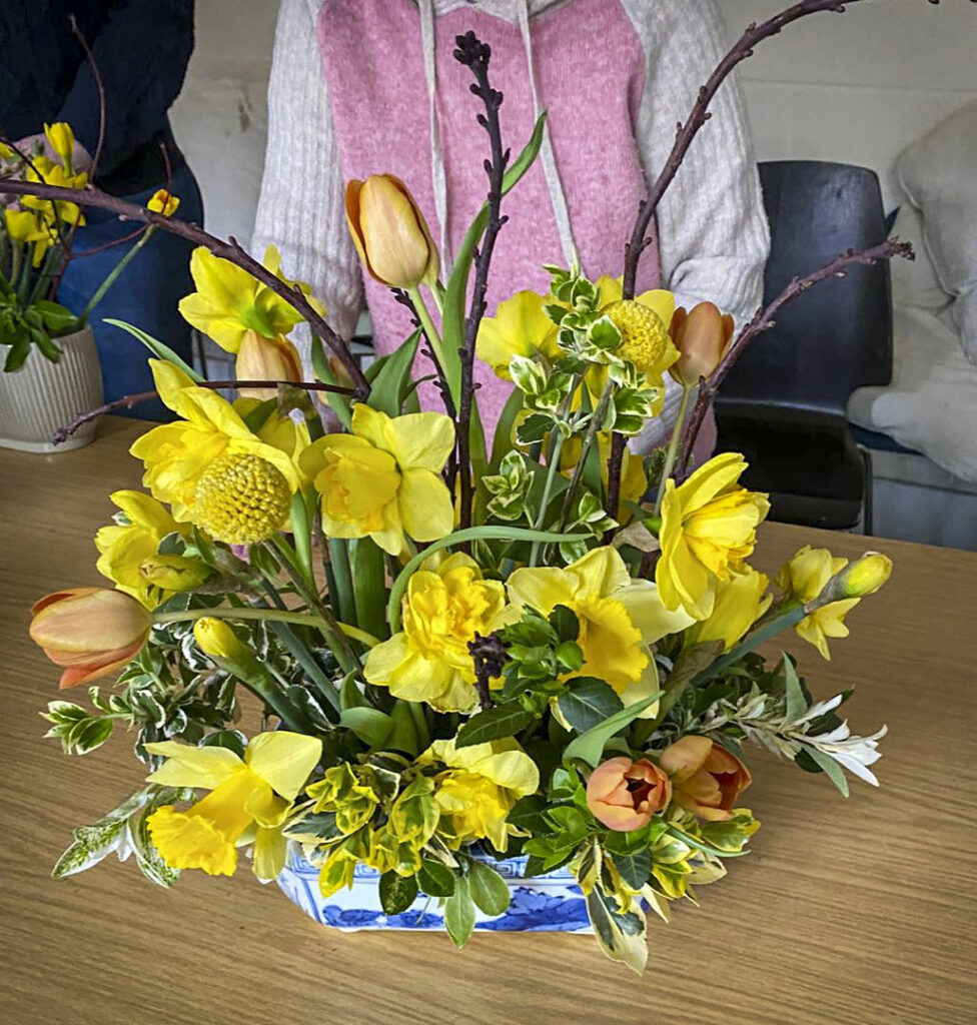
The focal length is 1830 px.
Input: will need to grip the yellow craspedia ball near (241, 499), how wide is it
Give it in cm. A rough figure will do.
Output: 5 cm
Input: Camera-to-yellow craspedia ball near (241, 499) range in cm? A rough figure will do.
Output: 86 cm
Input: Figure out the length of the yellow daffodil near (604, 618). Give it in cm. A rough figure will do.
Output: 8 cm
Input: In this picture, how far from the camera is the blue and white porcelain dish near (425, 912) in cm? A rough figure will do.
Output: 109 cm
